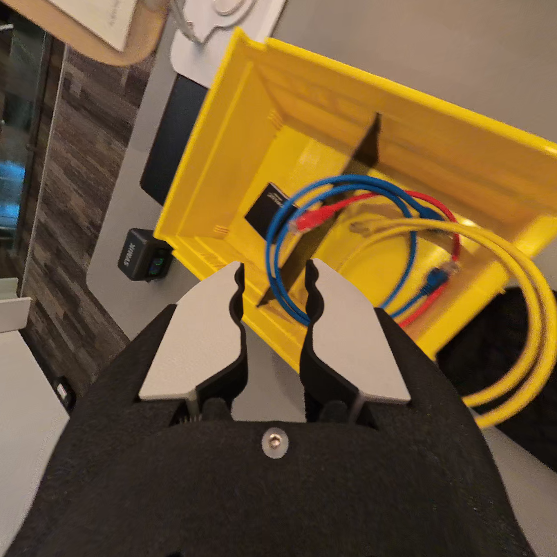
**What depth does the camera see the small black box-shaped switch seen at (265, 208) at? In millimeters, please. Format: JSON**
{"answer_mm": 290}

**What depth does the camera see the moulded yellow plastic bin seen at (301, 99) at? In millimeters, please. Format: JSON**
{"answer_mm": 236}

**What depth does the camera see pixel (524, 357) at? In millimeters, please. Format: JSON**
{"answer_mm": 163}

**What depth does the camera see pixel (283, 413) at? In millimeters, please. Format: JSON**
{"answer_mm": 328}

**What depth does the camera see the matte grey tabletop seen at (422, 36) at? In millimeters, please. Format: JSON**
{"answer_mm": 228}

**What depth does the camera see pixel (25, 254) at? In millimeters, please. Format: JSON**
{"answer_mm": 2376}

